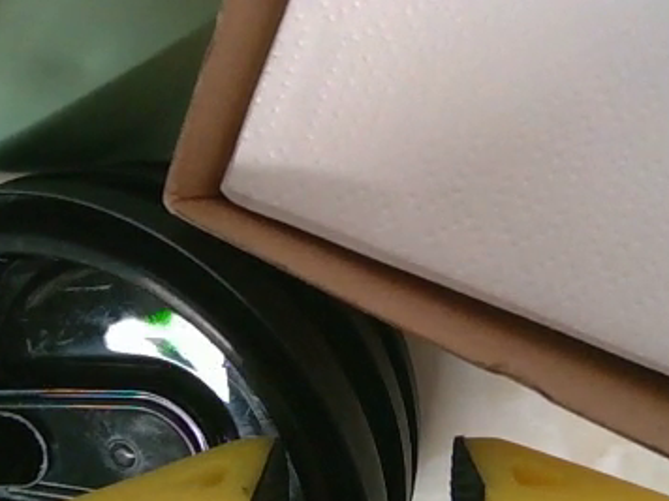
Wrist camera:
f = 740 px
checking depth order, the black lid located at [49, 394] or point [607, 117] nearer the camera?

point [607, 117]

Determine whether point [455, 319] is located at a distance greater than 0.1 m from the camera.

no

What is the direct line distance between the black lid located at [49, 394] and point [607, 117] in m? Leave out the unit.

0.09

How far back from the lens is point [668, 81] in m? Leave out the unit.

0.08

How much farther away does point [658, 485] sit than point [656, 136] in m? Leave out the unit.

0.05

How far back from the lens is point [273, 466] in m? Leave out the unit.

0.09

